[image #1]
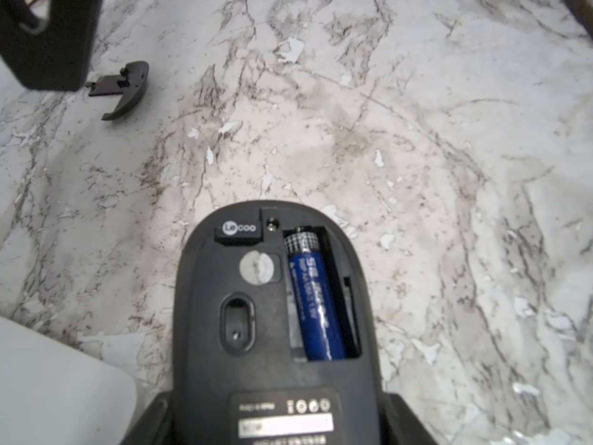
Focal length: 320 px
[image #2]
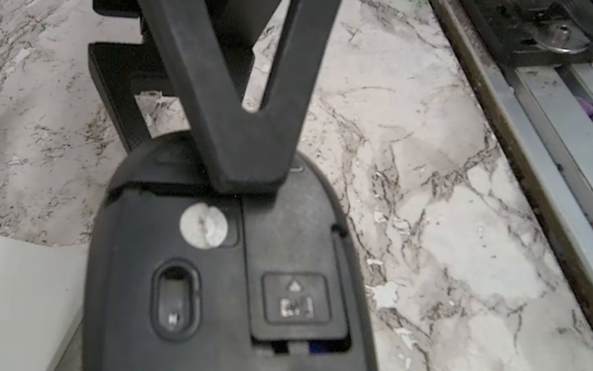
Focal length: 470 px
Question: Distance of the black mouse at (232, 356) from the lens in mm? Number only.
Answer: 78

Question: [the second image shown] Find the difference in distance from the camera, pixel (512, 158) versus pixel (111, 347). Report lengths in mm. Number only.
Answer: 192

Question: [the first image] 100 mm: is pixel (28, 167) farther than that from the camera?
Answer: Yes

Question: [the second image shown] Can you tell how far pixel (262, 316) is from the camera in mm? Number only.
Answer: 82

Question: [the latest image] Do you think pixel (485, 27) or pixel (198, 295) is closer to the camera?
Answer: pixel (198, 295)

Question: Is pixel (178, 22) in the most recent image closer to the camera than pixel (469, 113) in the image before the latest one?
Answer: Yes

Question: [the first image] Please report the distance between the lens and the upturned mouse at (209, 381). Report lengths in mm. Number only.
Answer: 75

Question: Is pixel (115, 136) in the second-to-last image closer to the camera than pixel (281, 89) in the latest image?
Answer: No

